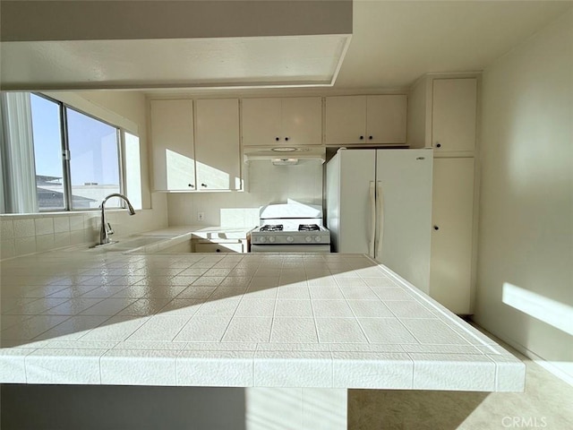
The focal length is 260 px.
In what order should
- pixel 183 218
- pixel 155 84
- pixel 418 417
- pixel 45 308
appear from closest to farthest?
pixel 45 308
pixel 155 84
pixel 418 417
pixel 183 218

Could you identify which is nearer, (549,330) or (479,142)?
(549,330)

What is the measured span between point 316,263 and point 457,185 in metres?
2.14

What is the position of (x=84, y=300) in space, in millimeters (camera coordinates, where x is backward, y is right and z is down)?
(-721, -554, 235)

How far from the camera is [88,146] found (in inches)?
79.9

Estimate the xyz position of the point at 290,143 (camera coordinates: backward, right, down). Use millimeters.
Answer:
(-2758, 42, -748)

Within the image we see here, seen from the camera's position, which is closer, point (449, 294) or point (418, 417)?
point (418, 417)

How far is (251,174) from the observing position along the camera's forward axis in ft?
9.99

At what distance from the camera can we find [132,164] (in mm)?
2580

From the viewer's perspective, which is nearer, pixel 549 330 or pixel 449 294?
pixel 549 330

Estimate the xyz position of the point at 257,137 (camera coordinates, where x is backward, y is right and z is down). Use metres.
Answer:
(-2.76, -0.31, -0.81)

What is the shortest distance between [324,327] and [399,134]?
2687 mm

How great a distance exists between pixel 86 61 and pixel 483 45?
263 cm

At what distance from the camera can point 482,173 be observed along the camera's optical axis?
97.2 inches

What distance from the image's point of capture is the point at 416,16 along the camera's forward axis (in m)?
1.70

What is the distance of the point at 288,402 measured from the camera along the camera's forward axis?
76cm

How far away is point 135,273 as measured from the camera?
98 cm

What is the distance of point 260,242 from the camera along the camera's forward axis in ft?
7.82

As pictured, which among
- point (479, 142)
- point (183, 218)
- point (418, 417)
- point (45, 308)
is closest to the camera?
point (45, 308)

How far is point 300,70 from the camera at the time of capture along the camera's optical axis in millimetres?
896

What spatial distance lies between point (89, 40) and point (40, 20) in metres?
0.14

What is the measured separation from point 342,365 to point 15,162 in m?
1.92

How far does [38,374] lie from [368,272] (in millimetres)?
921
